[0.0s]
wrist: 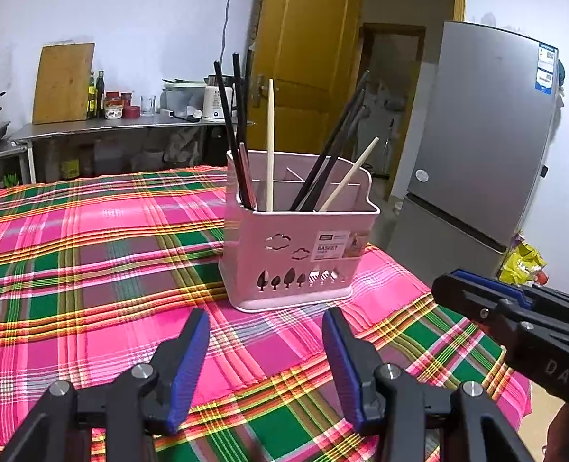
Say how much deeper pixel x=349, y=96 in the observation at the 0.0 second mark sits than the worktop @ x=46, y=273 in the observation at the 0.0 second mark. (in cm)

170.6

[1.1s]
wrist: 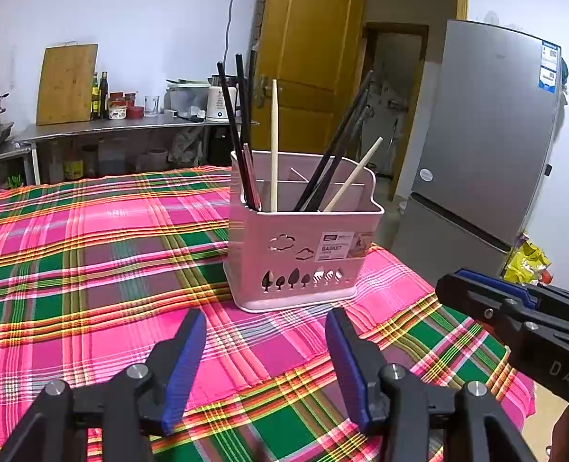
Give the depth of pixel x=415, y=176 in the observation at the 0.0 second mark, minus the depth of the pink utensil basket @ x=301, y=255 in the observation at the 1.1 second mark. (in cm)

80.9

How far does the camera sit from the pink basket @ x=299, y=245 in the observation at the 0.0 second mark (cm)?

27.0

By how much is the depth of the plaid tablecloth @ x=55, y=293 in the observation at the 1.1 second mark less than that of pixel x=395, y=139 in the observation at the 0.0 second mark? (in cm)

358.0

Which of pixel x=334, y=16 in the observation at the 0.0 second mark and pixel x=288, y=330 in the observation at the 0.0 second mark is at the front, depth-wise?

pixel x=288, y=330 in the observation at the 0.0 second mark

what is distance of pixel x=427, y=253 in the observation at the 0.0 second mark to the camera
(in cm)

108.8

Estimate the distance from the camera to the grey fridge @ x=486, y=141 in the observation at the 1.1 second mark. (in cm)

81.8

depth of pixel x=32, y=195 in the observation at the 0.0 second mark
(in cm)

41.3

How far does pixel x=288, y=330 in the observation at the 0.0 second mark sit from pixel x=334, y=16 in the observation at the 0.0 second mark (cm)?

197.1

